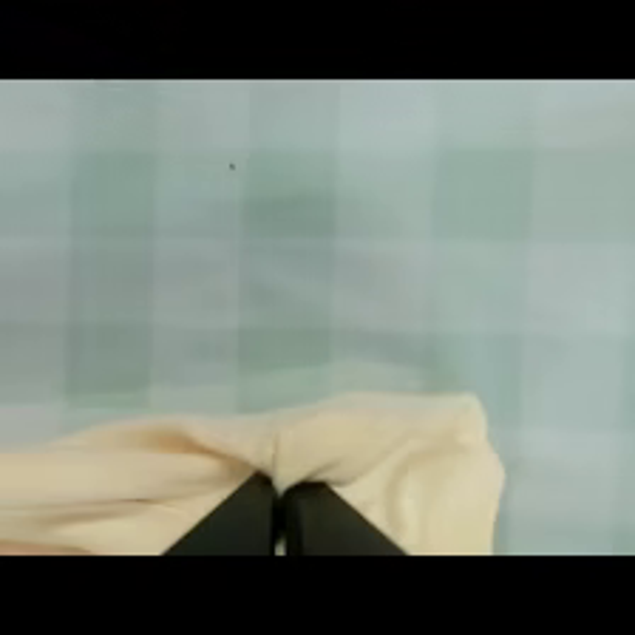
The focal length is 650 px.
The camera sees the surface at <409, 395> at a depth of 29 cm.
In the real scene, the surface at <565, 389> and the surface at <253, 145> are separated by 18 cm, point to point.
As the crow flies, the surface at <542, 154> to the surface at <72, 114> is 21 cm.
